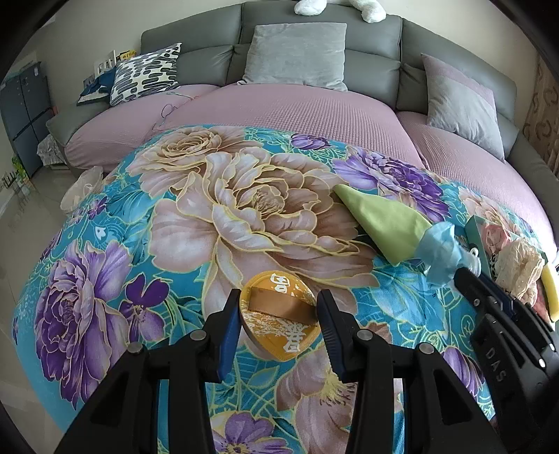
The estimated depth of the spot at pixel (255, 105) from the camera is 18.6 inches.
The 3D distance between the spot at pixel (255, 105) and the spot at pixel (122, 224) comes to 17.1 inches.
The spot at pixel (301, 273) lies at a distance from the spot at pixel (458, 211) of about 11.5 inches.
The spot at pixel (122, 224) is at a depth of 8.9 inches.
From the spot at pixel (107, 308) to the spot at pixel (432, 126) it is 36.4 inches.
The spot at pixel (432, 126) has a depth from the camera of 20.5 inches.
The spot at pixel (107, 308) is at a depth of 6.5 inches.
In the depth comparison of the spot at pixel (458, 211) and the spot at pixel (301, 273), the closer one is the spot at pixel (301, 273).
